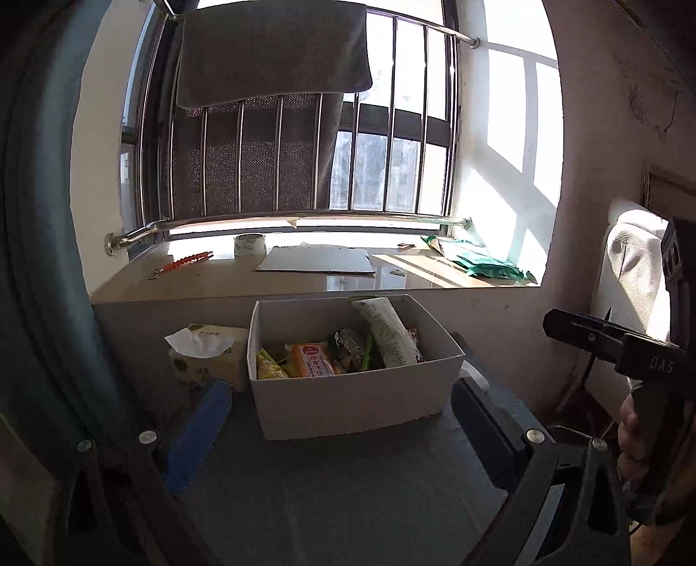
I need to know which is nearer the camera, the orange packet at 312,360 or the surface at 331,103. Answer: The orange packet at 312,360, by the look of it.
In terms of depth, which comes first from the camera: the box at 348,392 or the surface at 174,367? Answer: The box at 348,392.
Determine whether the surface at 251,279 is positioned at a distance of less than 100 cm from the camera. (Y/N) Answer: Y.
